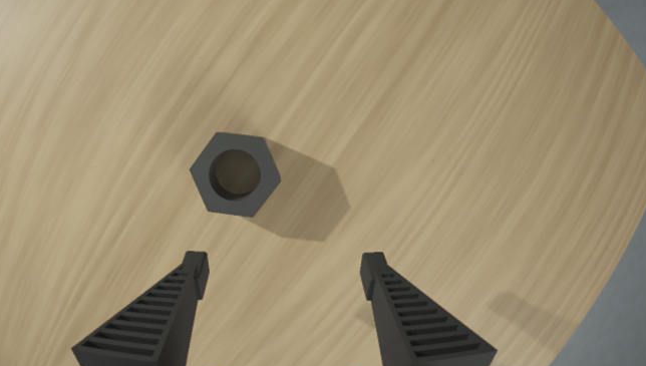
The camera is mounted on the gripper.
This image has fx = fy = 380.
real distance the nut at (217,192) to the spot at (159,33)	9.2 cm.
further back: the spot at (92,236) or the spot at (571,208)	The spot at (571,208).
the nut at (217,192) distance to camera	18.0 cm.
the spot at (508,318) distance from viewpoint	23.3 cm.
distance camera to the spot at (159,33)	18.1 cm.
